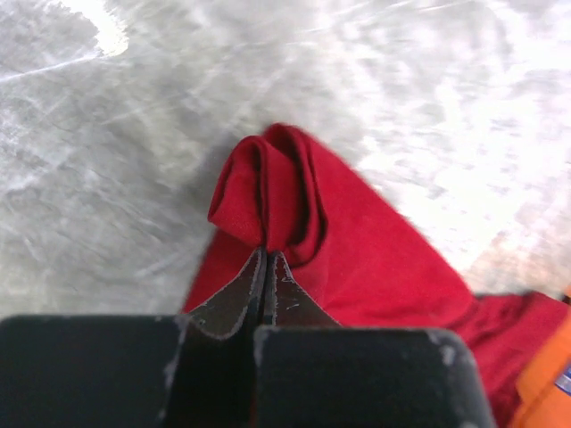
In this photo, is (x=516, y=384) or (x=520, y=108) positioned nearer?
(x=520, y=108)

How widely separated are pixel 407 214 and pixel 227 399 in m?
0.24

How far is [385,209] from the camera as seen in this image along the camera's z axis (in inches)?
9.32

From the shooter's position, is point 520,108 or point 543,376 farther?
point 543,376

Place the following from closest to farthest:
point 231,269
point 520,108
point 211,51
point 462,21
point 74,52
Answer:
point 74,52 → point 211,51 → point 231,269 → point 462,21 → point 520,108

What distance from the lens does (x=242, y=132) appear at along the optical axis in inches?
6.91

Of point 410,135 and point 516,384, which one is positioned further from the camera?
point 516,384

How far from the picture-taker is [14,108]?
12.6 centimetres

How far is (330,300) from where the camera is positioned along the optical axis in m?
0.23

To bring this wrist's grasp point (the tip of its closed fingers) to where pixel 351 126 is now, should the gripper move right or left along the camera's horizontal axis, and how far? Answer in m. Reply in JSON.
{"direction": "right", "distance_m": 0.046}

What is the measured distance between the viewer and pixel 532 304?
0.46 metres

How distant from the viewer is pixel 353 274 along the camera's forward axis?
0.769 ft

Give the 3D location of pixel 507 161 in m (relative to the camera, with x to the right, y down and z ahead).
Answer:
(0.206, -0.050, 0.320)

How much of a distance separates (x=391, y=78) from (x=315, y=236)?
0.11 meters

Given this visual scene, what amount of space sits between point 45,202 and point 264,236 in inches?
3.87

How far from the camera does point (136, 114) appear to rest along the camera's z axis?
0.485 feet

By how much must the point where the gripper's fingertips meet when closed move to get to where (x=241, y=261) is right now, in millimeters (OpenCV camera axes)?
(-18, 7, 43)

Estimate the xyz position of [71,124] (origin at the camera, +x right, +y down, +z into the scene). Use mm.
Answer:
(-84, -36, 137)

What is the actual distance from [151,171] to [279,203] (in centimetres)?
6.4

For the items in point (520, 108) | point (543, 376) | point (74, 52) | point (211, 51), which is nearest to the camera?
point (74, 52)

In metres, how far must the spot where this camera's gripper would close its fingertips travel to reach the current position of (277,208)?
0.04

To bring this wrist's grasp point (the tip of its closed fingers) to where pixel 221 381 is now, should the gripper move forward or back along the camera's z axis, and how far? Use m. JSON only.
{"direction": "back", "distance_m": 0.095}

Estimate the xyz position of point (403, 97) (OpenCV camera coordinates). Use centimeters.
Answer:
(7.7, -7.6, 22.3)

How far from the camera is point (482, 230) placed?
347 mm

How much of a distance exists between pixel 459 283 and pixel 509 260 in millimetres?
151

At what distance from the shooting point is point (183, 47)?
0.481 feet

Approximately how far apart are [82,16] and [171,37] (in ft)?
0.10
